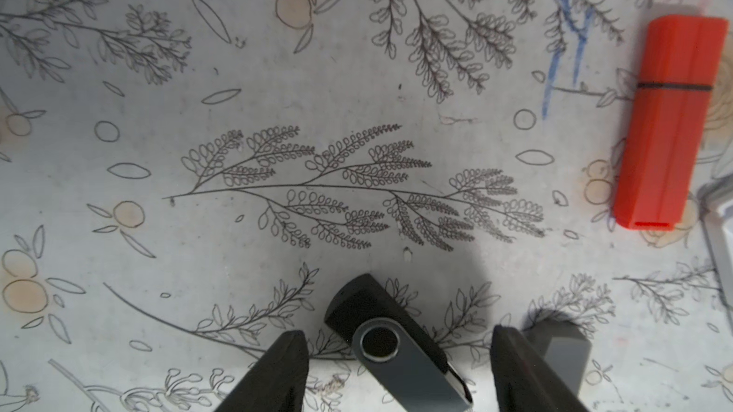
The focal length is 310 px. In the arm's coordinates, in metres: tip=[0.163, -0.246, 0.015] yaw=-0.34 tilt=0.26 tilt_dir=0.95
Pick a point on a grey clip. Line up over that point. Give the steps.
Grey clip: pixel (395, 361)
Where the gripper would land: (390, 338)
Error right in the picture ≈ 0.002 m
Error up in the picture ≈ -0.005 m
Picture right, in the arm's axes = (cos(yaw), sin(yaw)) = (cos(-0.34), sin(-0.34)) = (0.943, -0.333)
Picture up, in the arm's axes = (-sin(yaw), cos(yaw)) = (0.333, 0.943)
Move = error right · picture right + error up · picture up = 0.002 · (0.943, -0.333) + (-0.005) · (0.333, 0.943) = (0.000, -0.005) m
New position = tip + move = (0.163, -0.246) + (0.000, -0.005) = (0.163, -0.251) m
Length of the move = √(0.000² + (-0.005)²) = 0.005 m
Already lined up (within 0.02 m)? 0.005 < 0.02, so yes
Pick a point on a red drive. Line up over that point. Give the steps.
Red drive: pixel (667, 123)
Where the gripper would land: (390, 338)
Error right in the picture ≈ 0.075 m
Error up in the picture ≈ 0.060 m
Picture right, in the arm's axes = (cos(yaw), sin(yaw)) = (cos(-0.34), sin(-0.34)) = (0.943, -0.333)
Picture up, in the arm's axes = (-sin(yaw), cos(yaw)) = (0.333, 0.943)
Move = error right · picture right + error up · picture up = 0.075 · (0.943, -0.333) + 0.060 · (0.333, 0.943) = (0.091, 0.032) m
New position = tip + move = (0.163, -0.246) + (0.091, 0.032) = (0.254, -0.214) m
Length of the move = √(0.091² + 0.032²) = 0.096 m
Already lined up (within 0.02 m)? 0.096 ≥ 0.02, so no
